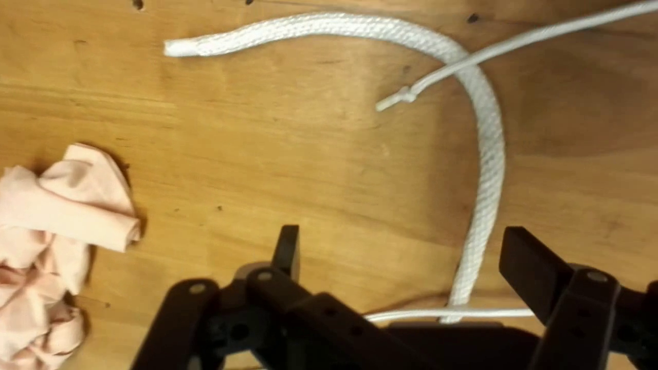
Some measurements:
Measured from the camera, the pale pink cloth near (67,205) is 32.1 cm away.
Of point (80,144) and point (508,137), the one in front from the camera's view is point (508,137).
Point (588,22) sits 21.2 cm from the camera.
